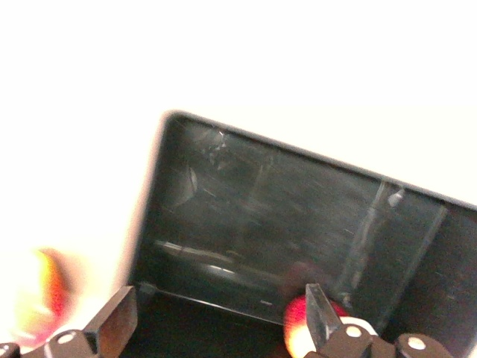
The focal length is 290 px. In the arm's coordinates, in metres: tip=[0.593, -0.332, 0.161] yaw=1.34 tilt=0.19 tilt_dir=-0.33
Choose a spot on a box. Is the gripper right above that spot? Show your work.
Box: at (299, 215)
Where the gripper would land: (234, 196)
Error right in the picture ~ 0.073 m
Error up in the picture ~ -0.024 m
Picture right, in the arm's axes = (cos(yaw), sin(yaw)) = (cos(1.34), sin(1.34)) = (0.229, 0.973)
Picture up, in the arm's axes = (-sin(yaw), cos(yaw)) = (-0.973, 0.229)
Move = error right * picture right + error up * picture up = 0.073 * (0.229, 0.973) + (-0.024) * (-0.973, 0.229) = (0.040, 0.066) m
Target = tip + move = (0.593, -0.332) + (0.040, 0.066) = (0.633, -0.266) m
Distance to move = sqrt(0.040**2 + 0.066**2) = 0.077 m
Lined up (within 0.02 m)? 0.077 >= 0.02, so no
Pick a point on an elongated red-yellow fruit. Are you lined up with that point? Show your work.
Elongated red-yellow fruit: at (36, 297)
Where the gripper would land: (234, 196)
Error right in the picture ~ -0.225 m
Error up in the picture ~ -0.107 m
Picture right, in the arm's axes = (cos(yaw), sin(yaw)) = (cos(1.34), sin(1.34)) = (0.229, 0.973)
Picture up, in the arm's axes = (-sin(yaw), cos(yaw)) = (-0.973, 0.229)
Move = error right * picture right + error up * picture up = -0.225 * (0.229, 0.973) + (-0.107) * (-0.973, 0.229) = (0.053, -0.243) m
Target = tip + move = (0.593, -0.332) + (0.053, -0.243) = (0.646, -0.575) m
Distance to move = sqrt(0.053**2 + (-0.243)**2) = 0.249 m
Lined up (within 0.02 m)? 0.249 >= 0.02, so no
